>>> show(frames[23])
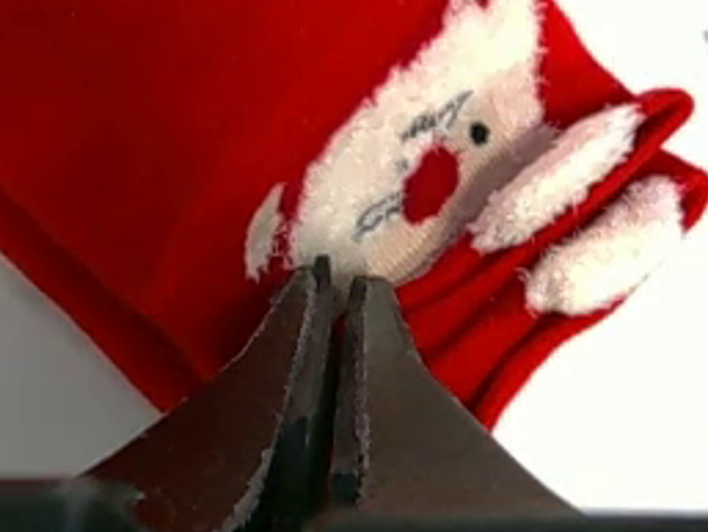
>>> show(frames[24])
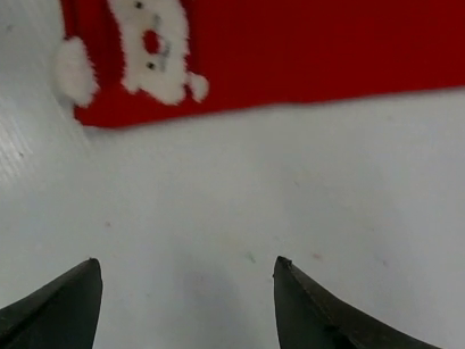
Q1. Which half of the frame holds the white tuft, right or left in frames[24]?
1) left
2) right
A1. 1)

